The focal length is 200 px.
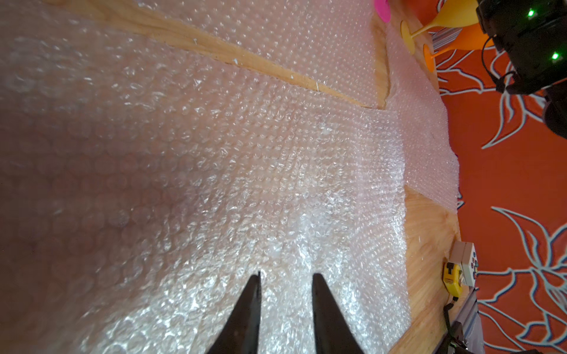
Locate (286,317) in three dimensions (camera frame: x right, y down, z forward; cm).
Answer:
(0.1, 12.0, 17.4)

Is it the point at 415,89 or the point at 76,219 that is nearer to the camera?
the point at 76,219

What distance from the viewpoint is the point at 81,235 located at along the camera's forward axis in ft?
0.34

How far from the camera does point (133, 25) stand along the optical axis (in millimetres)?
129

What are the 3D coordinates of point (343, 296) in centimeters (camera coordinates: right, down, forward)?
(6.4, 12.8, 21.8)

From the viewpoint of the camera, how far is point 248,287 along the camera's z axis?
0.08 m

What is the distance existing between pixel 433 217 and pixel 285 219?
1.353 ft

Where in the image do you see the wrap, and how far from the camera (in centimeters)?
(245, 168), 16.5 centimeters

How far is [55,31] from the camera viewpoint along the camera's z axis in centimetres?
10.6

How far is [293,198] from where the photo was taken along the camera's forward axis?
0.634ft

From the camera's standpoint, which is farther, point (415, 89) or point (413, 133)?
point (415, 89)

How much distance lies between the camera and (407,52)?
1.470 feet

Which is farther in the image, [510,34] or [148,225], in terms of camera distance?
[510,34]

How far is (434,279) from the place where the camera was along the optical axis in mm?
397

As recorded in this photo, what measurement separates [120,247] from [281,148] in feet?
0.44

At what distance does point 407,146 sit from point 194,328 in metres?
0.41

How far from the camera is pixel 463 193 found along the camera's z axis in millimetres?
623

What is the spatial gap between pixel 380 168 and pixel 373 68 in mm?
161
